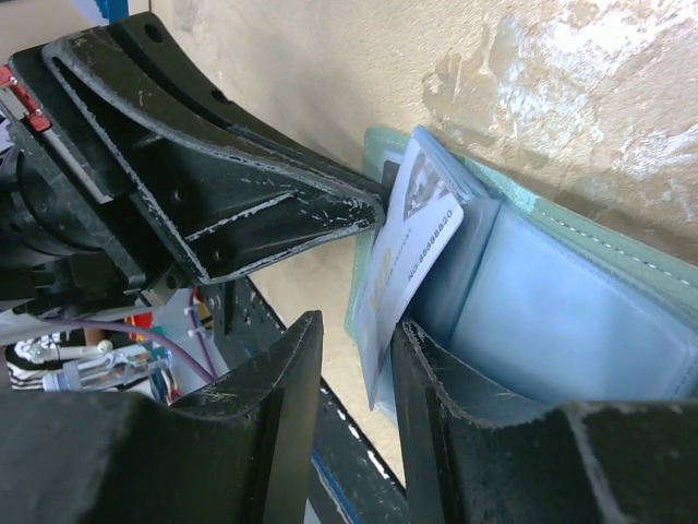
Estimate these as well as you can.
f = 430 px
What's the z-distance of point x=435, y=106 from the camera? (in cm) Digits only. 15.1
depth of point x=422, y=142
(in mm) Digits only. 151
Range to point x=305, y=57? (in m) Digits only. 0.214
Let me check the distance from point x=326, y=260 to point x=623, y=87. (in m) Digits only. 0.164
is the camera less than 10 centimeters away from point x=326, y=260 no
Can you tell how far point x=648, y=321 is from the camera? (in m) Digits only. 0.101
